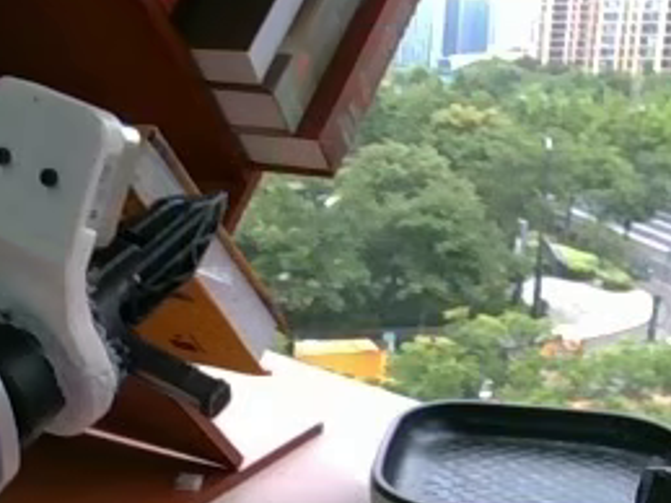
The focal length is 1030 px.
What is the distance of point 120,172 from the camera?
0.996ft

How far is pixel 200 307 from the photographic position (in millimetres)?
511

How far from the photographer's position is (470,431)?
610 millimetres

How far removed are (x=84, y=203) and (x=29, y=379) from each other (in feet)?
0.188

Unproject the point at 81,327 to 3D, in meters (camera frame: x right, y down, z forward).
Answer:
(-0.078, 0.023, 0.310)

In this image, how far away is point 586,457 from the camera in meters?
0.582

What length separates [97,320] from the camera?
32.6 cm

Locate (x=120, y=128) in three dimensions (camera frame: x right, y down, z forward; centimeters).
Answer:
(-6.2, -3.5, 29.5)

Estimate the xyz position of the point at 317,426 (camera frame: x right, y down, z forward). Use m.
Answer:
(-0.012, 0.110, 0.647)

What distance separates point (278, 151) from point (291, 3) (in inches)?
2.96

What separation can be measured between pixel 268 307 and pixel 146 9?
176mm

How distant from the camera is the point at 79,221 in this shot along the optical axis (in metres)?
0.292

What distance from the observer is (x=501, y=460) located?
576 millimetres

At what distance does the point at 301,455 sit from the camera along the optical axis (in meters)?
0.610

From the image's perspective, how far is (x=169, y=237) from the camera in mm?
384
